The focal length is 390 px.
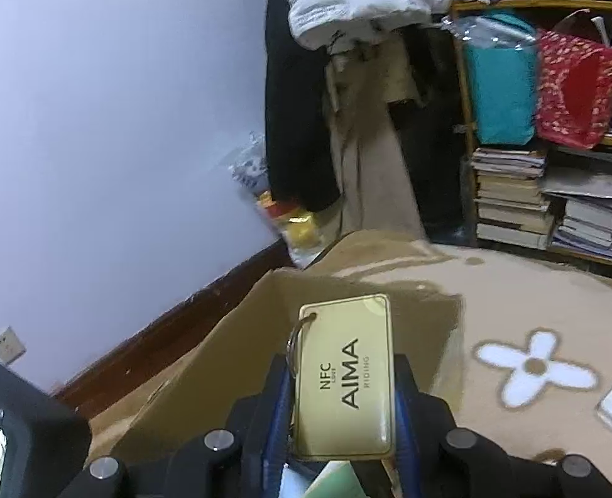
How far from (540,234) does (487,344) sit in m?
0.747

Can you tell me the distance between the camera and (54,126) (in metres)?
0.806

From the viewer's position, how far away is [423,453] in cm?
7.1

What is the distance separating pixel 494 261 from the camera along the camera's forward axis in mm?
414

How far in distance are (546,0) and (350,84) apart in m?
0.524

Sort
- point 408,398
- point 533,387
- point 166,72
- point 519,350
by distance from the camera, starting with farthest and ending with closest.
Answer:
point 166,72 → point 519,350 → point 533,387 → point 408,398

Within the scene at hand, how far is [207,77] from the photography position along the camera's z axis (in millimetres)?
1026

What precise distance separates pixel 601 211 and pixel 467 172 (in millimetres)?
379

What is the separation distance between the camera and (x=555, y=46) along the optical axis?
593mm

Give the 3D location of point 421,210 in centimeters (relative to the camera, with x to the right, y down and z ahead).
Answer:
(32.7, -11.0, 107.0)

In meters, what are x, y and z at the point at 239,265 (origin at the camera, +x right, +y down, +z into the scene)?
(-0.221, 0.054, 1.268)

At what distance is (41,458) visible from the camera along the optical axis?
3.20 inches

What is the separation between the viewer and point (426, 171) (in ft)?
3.496

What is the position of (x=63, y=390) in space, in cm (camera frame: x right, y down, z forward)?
(-73.9, 40.6, 94.0)

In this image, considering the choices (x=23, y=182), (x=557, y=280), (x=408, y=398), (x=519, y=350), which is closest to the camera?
(x=408, y=398)

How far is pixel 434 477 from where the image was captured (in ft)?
0.210

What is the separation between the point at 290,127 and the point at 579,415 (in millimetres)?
892

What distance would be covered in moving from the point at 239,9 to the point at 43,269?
0.929 meters

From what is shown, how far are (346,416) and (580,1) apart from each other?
3.018ft

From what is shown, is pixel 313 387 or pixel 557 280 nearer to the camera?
pixel 313 387

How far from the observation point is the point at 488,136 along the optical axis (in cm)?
84.5

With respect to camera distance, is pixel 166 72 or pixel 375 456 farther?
pixel 166 72

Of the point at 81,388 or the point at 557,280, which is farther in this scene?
the point at 81,388
